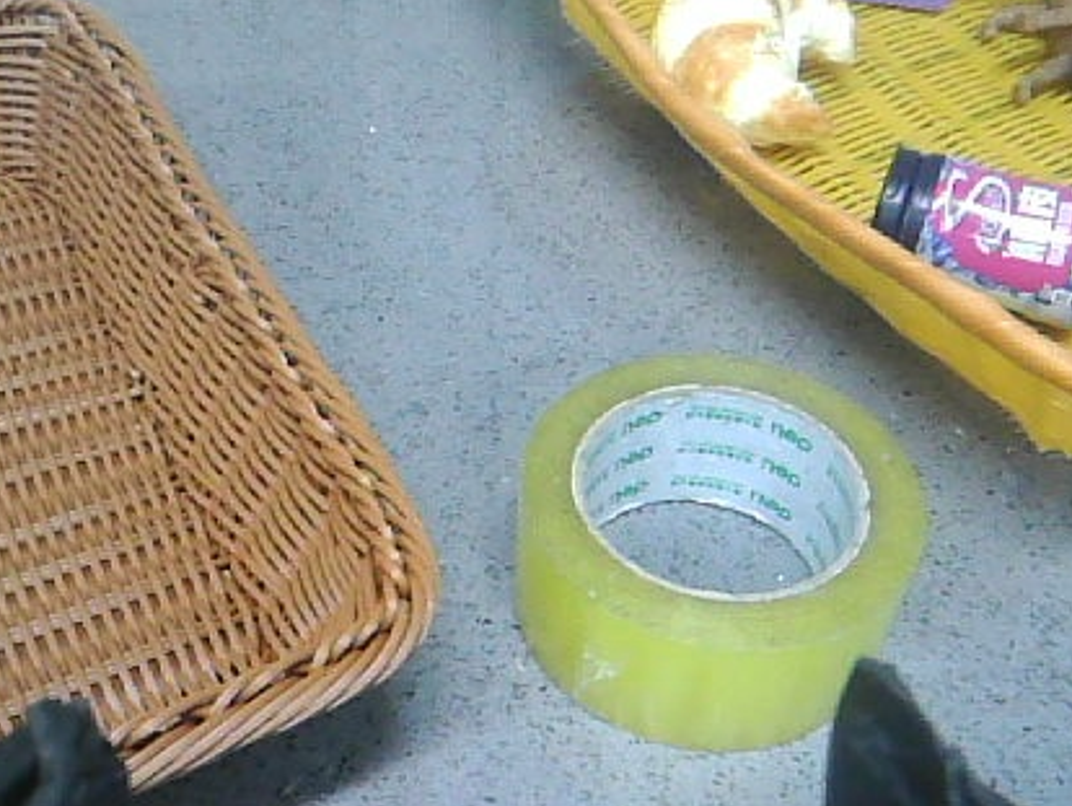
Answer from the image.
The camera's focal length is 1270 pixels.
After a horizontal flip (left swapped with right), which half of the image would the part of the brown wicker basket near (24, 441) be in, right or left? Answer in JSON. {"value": "right"}
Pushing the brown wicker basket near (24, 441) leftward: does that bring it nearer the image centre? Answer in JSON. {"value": "no"}
